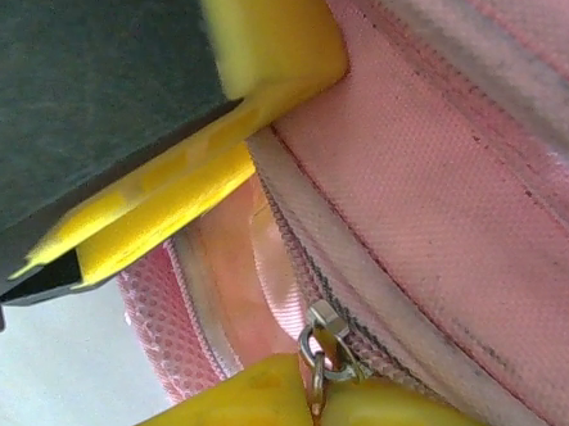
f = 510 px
Guess how far point (554, 322) is from the lens. Measure in meters. A rough figure will do.
about 0.07 meters
How far from the camera would you say point (71, 140) is? Measure in meters. A rough figure will do.
about 0.05 meters
Estimate the real-world distance between point (554, 322) and point (91, 146). Measure in meters. A rough figure will do.
about 0.06 meters
Point (505, 395) — depth? Measure in meters. A rough figure will do.
about 0.07 meters
Point (91, 146) is how far from the camera? Measure in meters. A rough figure will do.
about 0.05 meters
How far is it from point (505, 395) over to point (229, 3)? Measure in meters. A rough figure will do.
about 0.06 meters
Guess how far point (460, 352) is from the lens. Measure in meters. A rough figure will do.
about 0.07 meters
